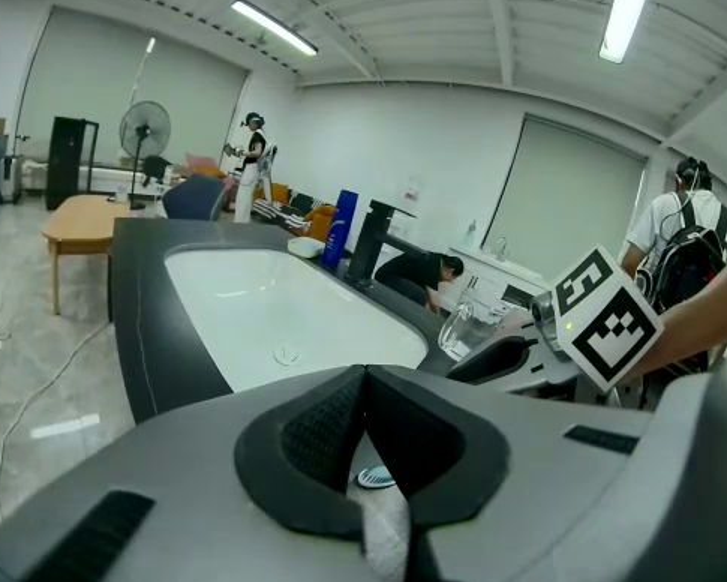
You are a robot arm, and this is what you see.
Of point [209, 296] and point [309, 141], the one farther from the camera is point [309, 141].
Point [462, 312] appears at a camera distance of 0.31 metres.
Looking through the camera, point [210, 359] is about 0.20 metres away.
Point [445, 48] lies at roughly 1.57 metres from the camera.
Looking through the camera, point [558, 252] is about 2.04 metres away.
